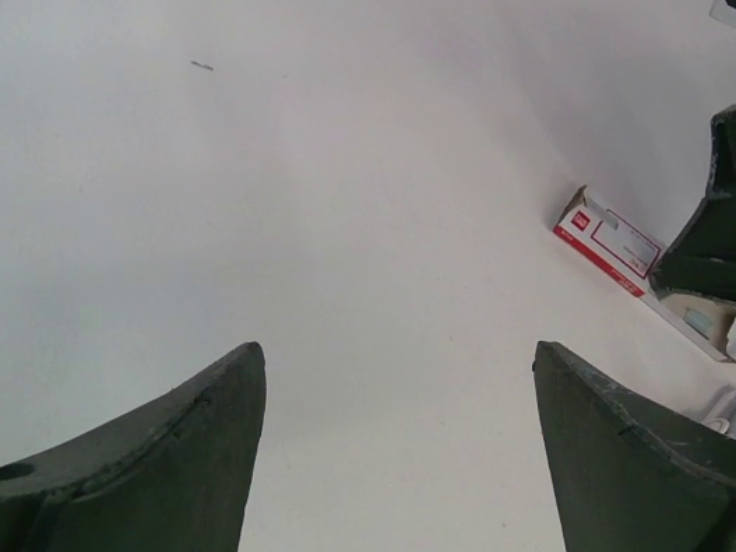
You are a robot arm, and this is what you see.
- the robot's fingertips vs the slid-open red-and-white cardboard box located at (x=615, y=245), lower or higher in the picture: Lower.
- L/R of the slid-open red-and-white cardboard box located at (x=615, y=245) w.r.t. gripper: Right.
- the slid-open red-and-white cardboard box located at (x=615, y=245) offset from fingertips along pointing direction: 0.17 meters.
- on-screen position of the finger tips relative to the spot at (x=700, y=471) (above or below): Above.
